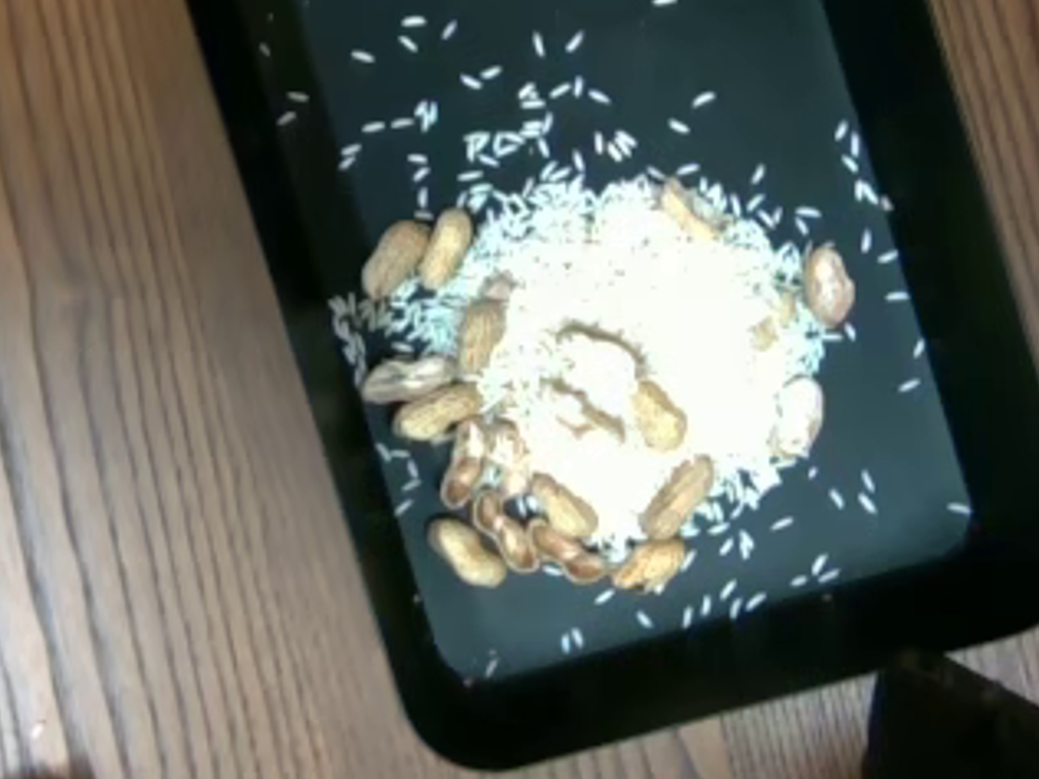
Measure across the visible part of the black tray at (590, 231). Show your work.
True span ≈ 19.2 cm
Edge pixels: (287, 323), (958, 122)
Apparent span = √((958 - 287)² + (323 - 122)²) = 700 px
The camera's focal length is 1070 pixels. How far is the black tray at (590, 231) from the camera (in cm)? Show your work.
Depth = focal length × true span / apparent span = 1070 × 19.2 / 700 = 29.3 cm
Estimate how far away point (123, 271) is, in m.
0.33
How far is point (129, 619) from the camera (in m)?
0.34
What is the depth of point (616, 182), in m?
0.32
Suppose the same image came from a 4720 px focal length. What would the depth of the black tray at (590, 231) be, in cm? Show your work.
Depth = focal length × true span / apparent span = 4720 × 19.2 / 700 = 129.5 cm
